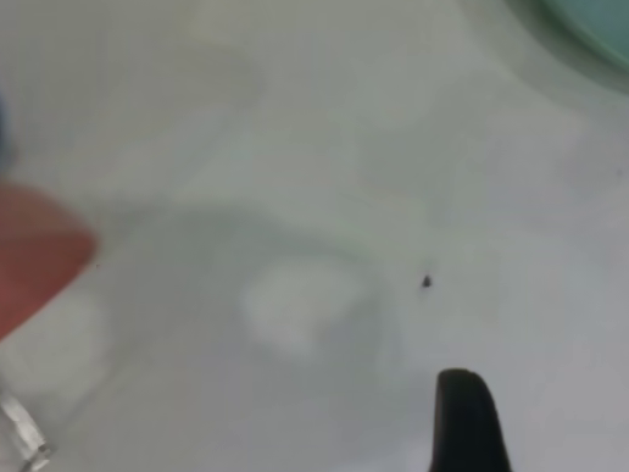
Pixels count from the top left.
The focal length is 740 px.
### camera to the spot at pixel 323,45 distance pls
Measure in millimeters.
Around 296 millimeters.

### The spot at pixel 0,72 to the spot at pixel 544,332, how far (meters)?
Close to 0.232 meters.

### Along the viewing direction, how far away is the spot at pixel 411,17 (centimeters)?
Its depth is about 30.5 centimeters.

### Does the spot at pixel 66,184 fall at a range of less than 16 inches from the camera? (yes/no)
yes

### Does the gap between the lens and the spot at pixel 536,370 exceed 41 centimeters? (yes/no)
no

